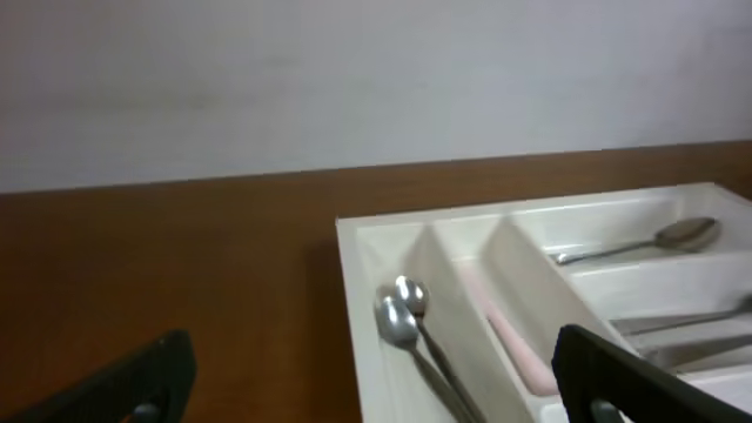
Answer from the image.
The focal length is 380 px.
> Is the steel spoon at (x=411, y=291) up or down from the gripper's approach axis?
Move down.
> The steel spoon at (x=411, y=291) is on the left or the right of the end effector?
Right, that's it.
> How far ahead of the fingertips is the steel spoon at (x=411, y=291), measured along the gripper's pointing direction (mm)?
196 mm along the approach axis.
